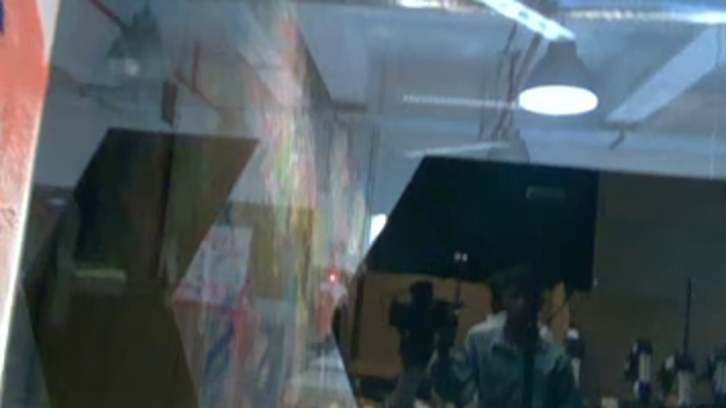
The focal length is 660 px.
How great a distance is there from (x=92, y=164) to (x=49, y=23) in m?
0.202

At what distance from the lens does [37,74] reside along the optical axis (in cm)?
86.7

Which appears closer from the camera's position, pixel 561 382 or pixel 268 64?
pixel 561 382

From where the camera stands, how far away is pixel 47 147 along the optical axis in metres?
0.891

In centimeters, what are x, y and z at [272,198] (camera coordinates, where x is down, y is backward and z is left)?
(-0.7, -86.1, 11.9)

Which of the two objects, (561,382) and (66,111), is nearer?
(561,382)

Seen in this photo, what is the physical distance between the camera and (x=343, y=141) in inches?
34.33

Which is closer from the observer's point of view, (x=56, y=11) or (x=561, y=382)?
(x=561, y=382)

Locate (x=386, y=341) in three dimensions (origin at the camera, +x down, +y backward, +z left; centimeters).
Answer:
(16.8, -80.9, -2.8)

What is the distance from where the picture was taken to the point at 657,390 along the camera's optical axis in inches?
30.45

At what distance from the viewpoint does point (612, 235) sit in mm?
816

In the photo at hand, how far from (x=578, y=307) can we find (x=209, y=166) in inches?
19.64

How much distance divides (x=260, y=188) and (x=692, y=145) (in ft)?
1.787

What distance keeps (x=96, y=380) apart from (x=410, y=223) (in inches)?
17.61

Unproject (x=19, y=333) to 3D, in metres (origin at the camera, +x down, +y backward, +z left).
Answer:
(0.170, -0.843, 0.451)

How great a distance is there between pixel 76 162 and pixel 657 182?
0.754 meters

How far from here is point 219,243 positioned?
0.852 m

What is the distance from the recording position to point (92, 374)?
2.712 ft

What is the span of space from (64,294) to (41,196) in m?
0.139

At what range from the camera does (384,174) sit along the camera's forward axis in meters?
0.857

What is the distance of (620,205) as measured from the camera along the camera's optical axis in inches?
32.41
